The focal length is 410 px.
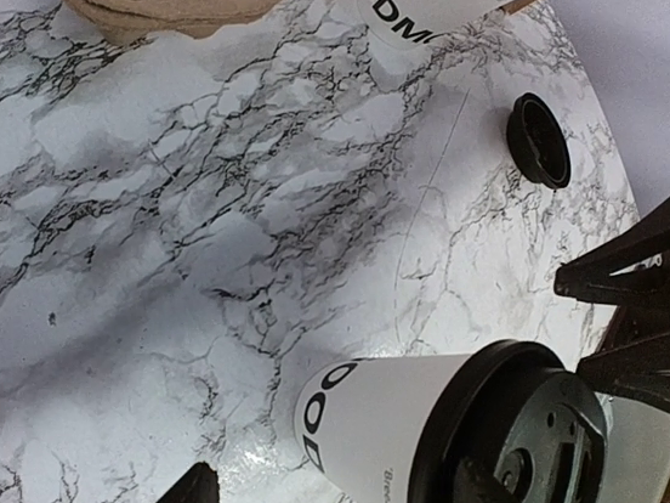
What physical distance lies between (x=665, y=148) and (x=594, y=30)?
0.666ft

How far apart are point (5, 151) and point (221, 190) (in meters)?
0.11

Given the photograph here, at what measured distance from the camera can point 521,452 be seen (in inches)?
3.87

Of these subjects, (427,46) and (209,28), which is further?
(427,46)

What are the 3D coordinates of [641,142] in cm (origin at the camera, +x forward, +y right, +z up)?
(48.4, 45.9, 16.8)

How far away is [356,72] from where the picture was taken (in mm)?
245

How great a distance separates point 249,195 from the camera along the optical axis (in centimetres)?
19.7

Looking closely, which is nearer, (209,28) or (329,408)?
(329,408)

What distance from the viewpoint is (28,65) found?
14.5 centimetres

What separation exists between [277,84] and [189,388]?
16.4 centimetres

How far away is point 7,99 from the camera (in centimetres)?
13.9

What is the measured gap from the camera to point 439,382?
0.379 ft

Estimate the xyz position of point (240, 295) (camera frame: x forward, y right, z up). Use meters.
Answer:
(0.188, -0.044, -0.021)

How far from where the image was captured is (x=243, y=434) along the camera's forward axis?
178mm

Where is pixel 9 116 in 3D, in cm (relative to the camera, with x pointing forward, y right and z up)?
(13.9, -14.8, 6.3)

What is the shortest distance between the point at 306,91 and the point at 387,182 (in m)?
0.07

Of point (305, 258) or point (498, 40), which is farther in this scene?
point (498, 40)

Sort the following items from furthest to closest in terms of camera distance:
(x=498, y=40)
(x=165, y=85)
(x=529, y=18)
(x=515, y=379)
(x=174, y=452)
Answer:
(x=529, y=18) > (x=498, y=40) > (x=165, y=85) > (x=174, y=452) > (x=515, y=379)

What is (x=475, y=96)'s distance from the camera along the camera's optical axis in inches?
12.15

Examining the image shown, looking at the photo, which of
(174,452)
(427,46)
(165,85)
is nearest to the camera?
(174,452)

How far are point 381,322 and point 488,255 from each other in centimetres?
11.0

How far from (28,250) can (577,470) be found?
9.00 inches

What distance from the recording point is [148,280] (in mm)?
167
